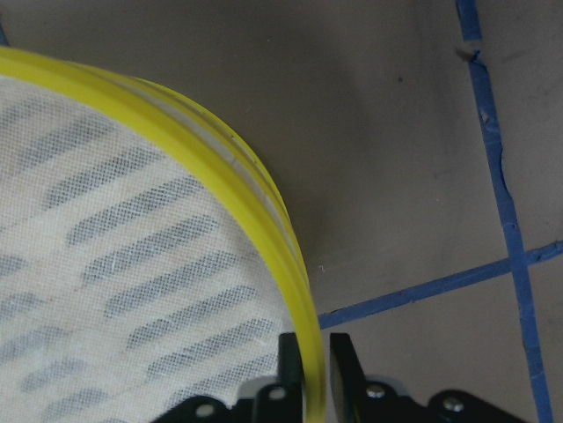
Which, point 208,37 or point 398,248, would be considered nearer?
point 208,37

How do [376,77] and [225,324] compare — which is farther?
[376,77]

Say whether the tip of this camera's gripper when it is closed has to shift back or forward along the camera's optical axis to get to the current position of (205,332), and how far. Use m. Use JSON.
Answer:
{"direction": "forward", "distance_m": 0.030}

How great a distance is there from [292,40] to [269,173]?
7.1 centimetres

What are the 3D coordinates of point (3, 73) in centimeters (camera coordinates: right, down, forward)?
(-7.8, -3.9, 11.3)

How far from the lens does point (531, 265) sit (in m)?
0.248

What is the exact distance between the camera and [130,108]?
11.4 cm

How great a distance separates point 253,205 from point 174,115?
0.116ft

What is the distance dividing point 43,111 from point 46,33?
0.242ft

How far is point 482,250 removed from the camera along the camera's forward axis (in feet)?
0.804

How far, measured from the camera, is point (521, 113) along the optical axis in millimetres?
227

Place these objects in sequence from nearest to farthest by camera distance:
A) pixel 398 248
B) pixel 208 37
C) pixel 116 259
pixel 116 259
pixel 208 37
pixel 398 248

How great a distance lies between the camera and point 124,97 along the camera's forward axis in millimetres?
114

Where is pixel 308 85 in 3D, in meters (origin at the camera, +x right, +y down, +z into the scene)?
(0.014, -0.069, 0.221)

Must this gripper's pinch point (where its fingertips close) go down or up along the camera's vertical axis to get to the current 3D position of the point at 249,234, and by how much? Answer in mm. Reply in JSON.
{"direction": "up", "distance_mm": 51}

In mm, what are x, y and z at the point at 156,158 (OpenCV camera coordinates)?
(-53, -23, 172)

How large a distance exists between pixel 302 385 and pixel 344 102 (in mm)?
150

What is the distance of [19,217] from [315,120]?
0.497ft

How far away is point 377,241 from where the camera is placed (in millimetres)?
242

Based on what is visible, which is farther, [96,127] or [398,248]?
[398,248]

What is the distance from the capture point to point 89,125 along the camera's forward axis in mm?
167

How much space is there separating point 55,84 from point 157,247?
8.9cm

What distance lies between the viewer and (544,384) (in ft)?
0.877

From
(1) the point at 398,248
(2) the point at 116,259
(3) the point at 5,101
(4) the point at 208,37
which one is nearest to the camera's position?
(3) the point at 5,101

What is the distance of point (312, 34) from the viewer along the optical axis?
0.705ft

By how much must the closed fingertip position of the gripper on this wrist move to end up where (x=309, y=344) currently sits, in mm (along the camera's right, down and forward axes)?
(-4, -16, -30)

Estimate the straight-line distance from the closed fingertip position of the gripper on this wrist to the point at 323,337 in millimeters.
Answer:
99
